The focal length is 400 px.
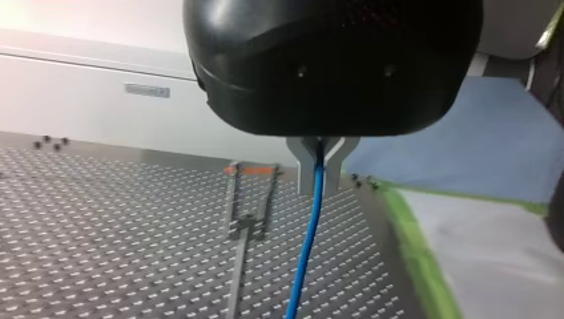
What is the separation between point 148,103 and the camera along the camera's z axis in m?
1.119

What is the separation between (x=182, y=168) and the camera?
653 mm

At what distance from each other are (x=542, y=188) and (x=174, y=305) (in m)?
0.768

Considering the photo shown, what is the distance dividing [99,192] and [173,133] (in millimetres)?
622

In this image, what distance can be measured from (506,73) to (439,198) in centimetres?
72.2

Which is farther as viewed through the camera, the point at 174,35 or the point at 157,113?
the point at 174,35

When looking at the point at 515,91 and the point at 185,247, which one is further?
the point at 515,91

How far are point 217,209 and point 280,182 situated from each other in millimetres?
140

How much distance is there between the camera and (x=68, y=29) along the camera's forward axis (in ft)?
4.091

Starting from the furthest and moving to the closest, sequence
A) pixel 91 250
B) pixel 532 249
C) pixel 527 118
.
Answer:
pixel 527 118 → pixel 532 249 → pixel 91 250

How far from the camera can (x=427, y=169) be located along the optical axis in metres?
0.860

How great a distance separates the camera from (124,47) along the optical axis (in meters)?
1.259

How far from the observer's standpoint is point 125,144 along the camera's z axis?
3.805 ft

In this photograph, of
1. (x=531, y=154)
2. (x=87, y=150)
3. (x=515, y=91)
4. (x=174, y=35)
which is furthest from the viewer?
(x=174, y=35)

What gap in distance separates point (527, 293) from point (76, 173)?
24.63 inches

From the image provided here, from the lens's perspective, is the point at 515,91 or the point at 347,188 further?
the point at 515,91

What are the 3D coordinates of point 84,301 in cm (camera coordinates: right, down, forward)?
(-18.3, 11.7, 36.8)

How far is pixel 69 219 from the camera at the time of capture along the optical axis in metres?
0.481

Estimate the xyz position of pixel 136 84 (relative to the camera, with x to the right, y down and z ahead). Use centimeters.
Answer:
(-40.8, -23.8, 110.1)

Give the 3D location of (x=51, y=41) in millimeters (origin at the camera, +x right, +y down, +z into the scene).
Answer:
(-688, -381, 1184)

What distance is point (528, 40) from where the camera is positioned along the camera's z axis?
1072mm

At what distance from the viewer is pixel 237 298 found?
0.336 metres

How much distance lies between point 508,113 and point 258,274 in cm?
86.1
